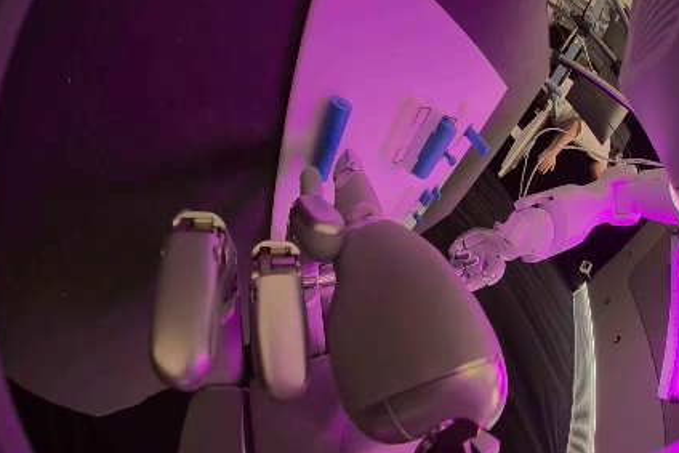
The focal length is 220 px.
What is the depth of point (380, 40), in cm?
11.5
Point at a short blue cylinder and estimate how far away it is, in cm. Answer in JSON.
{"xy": [444, 133], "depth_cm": 19.8}
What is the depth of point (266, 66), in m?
0.091
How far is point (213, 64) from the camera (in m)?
0.073
